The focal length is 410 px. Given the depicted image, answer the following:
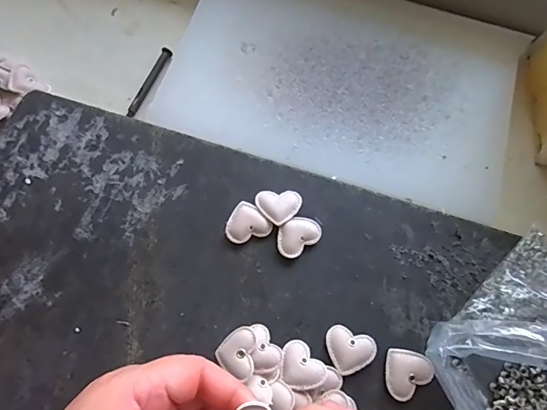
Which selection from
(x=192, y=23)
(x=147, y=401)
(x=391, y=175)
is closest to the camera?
(x=147, y=401)

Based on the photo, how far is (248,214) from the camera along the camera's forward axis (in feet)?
1.010

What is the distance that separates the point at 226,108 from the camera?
0.346 metres

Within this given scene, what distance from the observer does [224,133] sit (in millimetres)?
339

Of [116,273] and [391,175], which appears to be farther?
[391,175]

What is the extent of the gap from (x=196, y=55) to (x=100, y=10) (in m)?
0.126

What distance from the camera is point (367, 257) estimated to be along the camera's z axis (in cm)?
30.5

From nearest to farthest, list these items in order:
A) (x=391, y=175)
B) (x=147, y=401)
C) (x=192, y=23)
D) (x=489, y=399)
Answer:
1. (x=147, y=401)
2. (x=489, y=399)
3. (x=391, y=175)
4. (x=192, y=23)

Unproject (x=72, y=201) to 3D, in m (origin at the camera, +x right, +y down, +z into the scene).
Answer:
(-0.155, -0.003, 0.313)

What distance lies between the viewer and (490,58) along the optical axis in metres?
0.364

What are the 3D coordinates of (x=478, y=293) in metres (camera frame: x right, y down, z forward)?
(0.150, 0.064, 0.293)

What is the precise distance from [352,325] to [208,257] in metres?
0.116

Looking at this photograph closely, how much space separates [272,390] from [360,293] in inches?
3.62

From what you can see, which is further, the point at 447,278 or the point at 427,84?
the point at 427,84

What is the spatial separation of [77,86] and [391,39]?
0.294m

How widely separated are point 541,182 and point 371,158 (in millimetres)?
160

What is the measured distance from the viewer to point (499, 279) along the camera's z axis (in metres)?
0.294

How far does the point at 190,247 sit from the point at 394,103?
0.210 meters

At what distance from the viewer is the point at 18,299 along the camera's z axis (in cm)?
29.0

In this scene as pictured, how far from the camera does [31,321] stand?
0.286 meters

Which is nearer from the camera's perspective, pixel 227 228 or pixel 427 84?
pixel 227 228

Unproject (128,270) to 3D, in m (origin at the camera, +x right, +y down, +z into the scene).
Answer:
(-0.106, 0.048, 0.298)

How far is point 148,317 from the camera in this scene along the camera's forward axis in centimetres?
28.8
